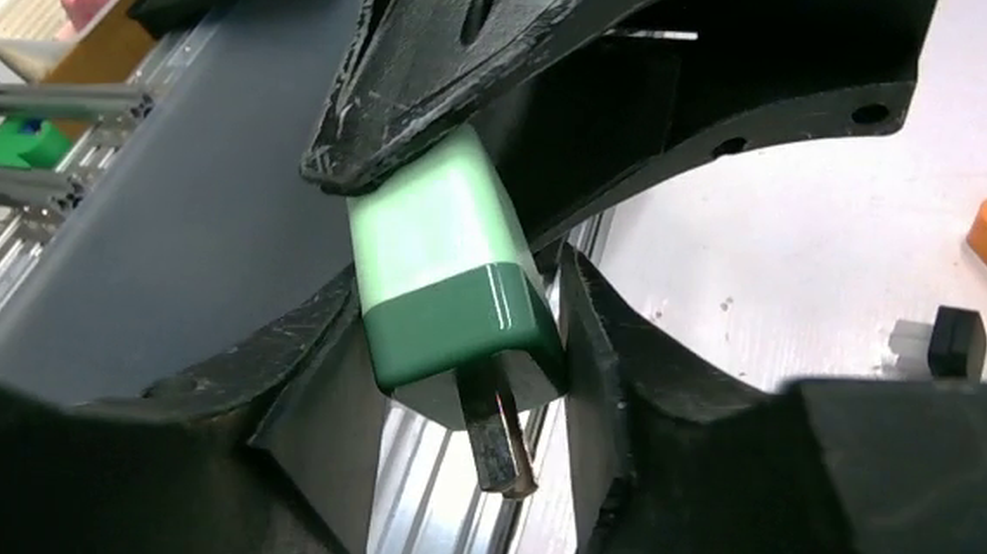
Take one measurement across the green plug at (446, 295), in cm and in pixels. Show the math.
Physical size: about 5.5 cm
Opposite edges: (405, 166), (512, 495)
Size in the image = sqrt((512 - 405)^2 + (495 - 166)^2) = 346 px
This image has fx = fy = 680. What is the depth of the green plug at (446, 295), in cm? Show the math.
Depth = focal length * physical size / size in the image = 680 * 5.5 / 346 = 10.8 cm
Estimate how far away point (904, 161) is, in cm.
42.9
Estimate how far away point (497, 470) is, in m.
0.104
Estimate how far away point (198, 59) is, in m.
0.761
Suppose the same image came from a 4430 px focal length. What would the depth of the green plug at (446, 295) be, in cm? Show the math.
Depth = focal length * physical size / size in the image = 4430 * 5.5 / 346 = 70.4 cm
